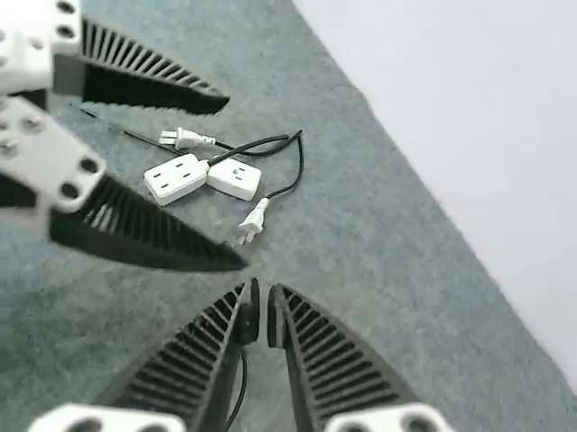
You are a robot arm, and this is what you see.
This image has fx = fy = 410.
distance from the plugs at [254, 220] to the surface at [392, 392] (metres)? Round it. 0.29 metres
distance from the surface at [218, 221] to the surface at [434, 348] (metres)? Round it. 0.25 metres
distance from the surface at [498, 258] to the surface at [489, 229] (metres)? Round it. 0.04 metres
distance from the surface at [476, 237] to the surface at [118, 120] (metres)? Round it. 0.43 metres
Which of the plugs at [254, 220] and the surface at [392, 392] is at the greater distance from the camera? the plugs at [254, 220]
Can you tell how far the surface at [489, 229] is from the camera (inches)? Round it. 20 inches
